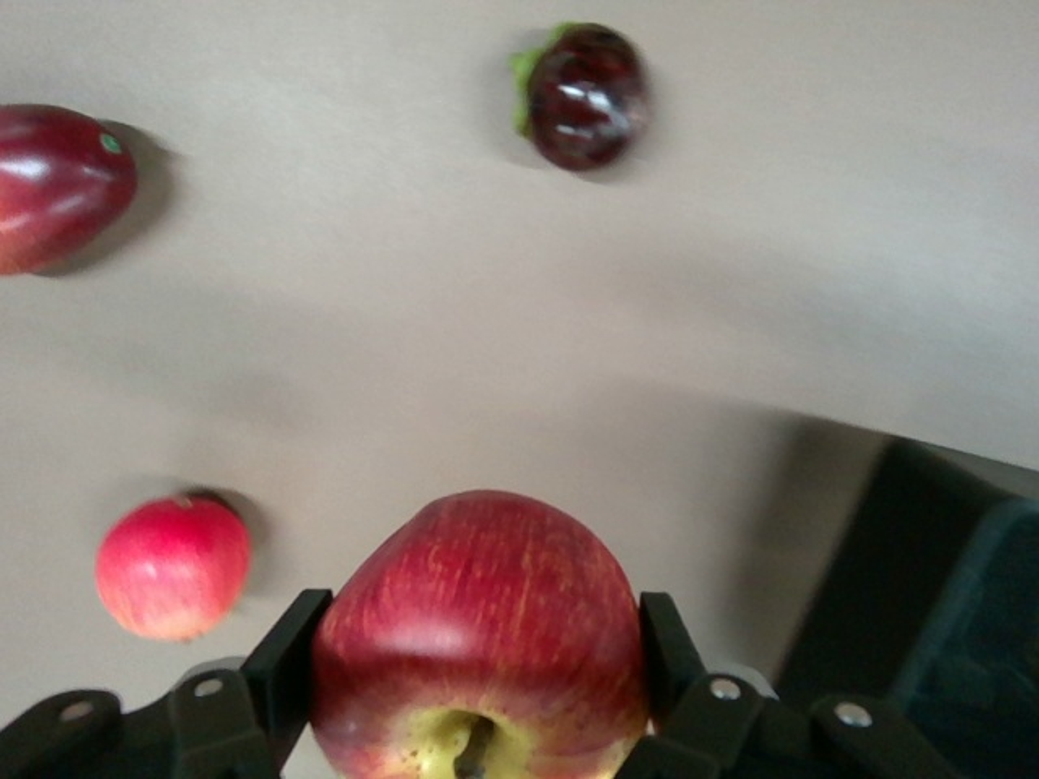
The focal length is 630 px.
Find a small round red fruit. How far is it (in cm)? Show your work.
Location: (174, 565)
Endpoints: (144, 503), (207, 629)
Size in pixels = √((207 − 144)² + (629 − 503)²) = 141 px
True size ≈ 7.9 cm
Distance from the camera = focal length × true size / size in pixels = 630 × 7.9 / 141 = 35.3 cm
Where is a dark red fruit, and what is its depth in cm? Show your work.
Location: (57, 182)
Endpoints: (68, 111), (68, 255)
Size in pixels = 255 − 111 = 144 px
True size ≈ 6.9 cm
Distance from the camera = focal length × true size / size in pixels = 630 × 6.9 / 144 = 30.2 cm
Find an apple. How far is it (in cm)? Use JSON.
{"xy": [479, 633], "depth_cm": 10.8}
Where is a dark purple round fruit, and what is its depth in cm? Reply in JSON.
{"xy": [585, 94], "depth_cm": 26.8}
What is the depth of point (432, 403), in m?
0.365
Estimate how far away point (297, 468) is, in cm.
38.1
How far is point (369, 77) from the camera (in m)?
0.315
